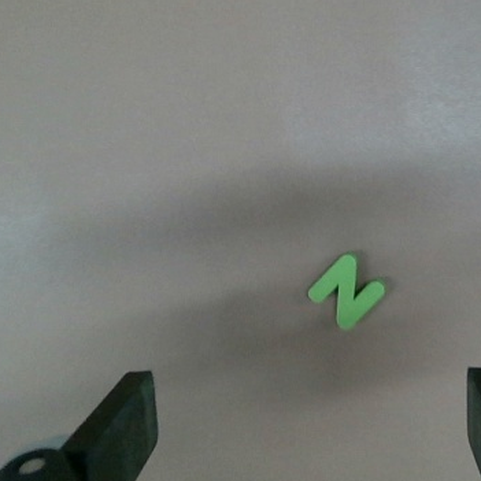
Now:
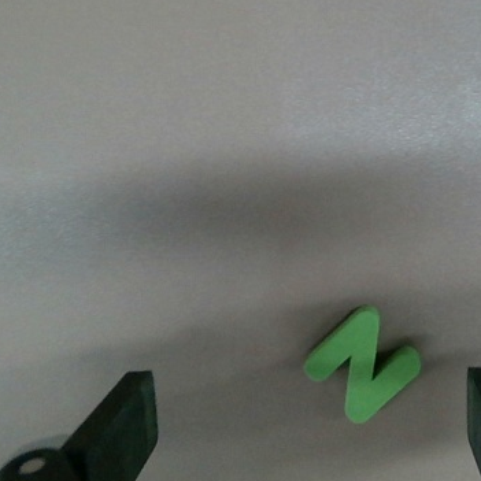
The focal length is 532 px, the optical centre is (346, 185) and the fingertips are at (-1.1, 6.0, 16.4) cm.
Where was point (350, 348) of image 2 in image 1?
[337, 280]
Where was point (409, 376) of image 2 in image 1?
[377, 297]
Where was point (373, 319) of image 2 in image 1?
[352, 262]
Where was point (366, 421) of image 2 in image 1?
[352, 328]
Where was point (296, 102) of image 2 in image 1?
[295, 118]
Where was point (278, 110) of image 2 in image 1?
[283, 124]
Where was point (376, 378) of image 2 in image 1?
[356, 299]
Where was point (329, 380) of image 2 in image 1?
[325, 300]
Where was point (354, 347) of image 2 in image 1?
[340, 280]
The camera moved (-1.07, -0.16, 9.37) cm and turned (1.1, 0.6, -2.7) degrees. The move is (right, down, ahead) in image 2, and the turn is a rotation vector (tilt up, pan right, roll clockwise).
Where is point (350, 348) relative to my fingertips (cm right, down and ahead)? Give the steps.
Same point in image 1: (337, 280)
Lens distortion: small
With the camera's turn undone = (337, 280) rotated by (-1.1, -0.6, 2.7) degrees = (327, 290)
Disparity in y = 290 - 348 = -58 px
Pixels from centre = 290 - 185 = 105 px
Depth = (focal length * move down - pixels from centre * move ahead) / disparity = (532 * (-0.16) - 105 * 9.37) / (-58) = (-85.12 - 983.85) / (-58) = -1068.97 / (-58) = 18.4 cm
Right of the camera = (x - centre x) * depth / focal length = (350 - 346) * 18.4 / 532 = 0.1 cm
Down from the camera = (y - centre y) * depth / focal length = (348 - 185) * 18.4 / 532 = 5.6 cm
Offset = (right, down, depth) - fingertips = (0.1, 5.6, 18.4) - (-1.1, 6.0, 16.4) = (1.2, -0.4, 2.0) cm
Between the fingers? no
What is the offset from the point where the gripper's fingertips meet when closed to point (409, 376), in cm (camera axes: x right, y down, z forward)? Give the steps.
Same point in image 1: (377, 297)
Lens distortion: small
With the camera's turn undone = (377, 297) rotated by (-1.1, -0.6, 2.7) degrees = (366, 309)
Disparity in y = 309 - 376 = -67 px
Pixels from centre = 309 - 185 = 124 px
Depth = (focal length * move down - pixels from centre * move ahead) / disparity = (532 * (-0.16) - 124 * 9.37) / (-67) = (-85.12 - 1161.88) / (-67) = -1247 / (-67) = 18.6 cm
Right of the camera = (x - centre x) * depth / focal length = (409 - 346) * 18.6 / 532 = 2.2 cm
Down from the camera = (y - centre y) * depth / focal length = (376 - 185) * 18.6 / 532 = 6.7 cm
Offset = (right, down, depth) - fingertips = (2.2, 6.7, 18.6) - (-1.1, 6.0, 16.4) = (3.3, 0.7, 2.2) cm
Between the fingers? no
